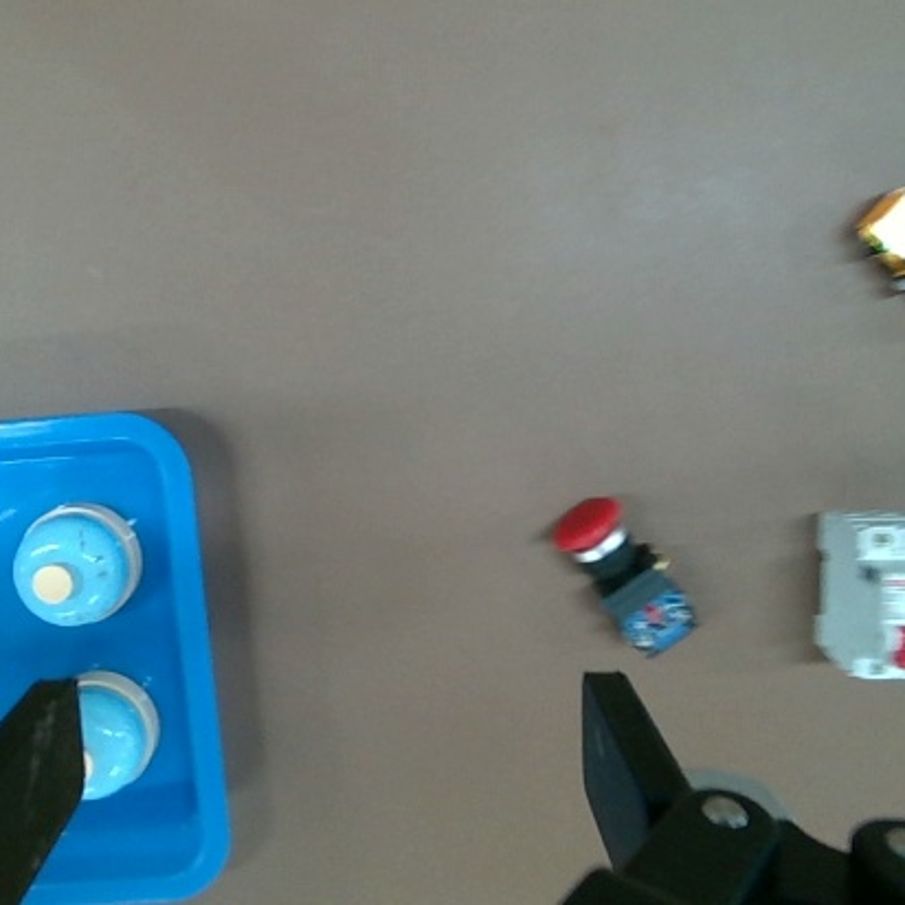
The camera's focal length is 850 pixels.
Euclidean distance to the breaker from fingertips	33 cm
